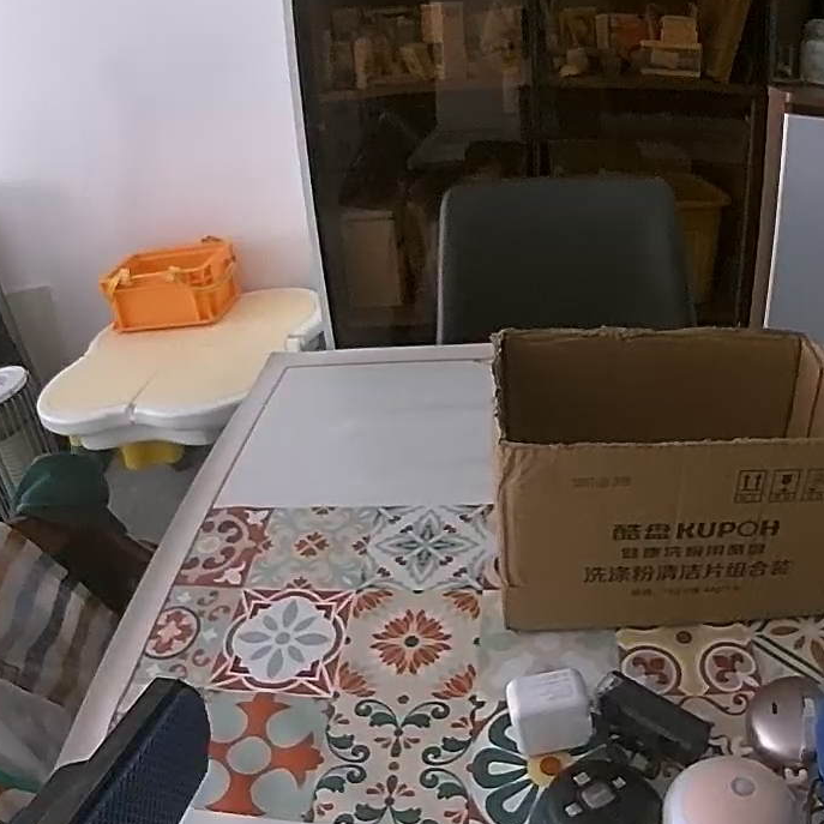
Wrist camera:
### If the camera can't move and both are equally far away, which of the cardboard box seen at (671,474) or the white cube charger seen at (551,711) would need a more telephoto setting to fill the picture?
the white cube charger

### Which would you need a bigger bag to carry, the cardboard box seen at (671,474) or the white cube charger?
the cardboard box

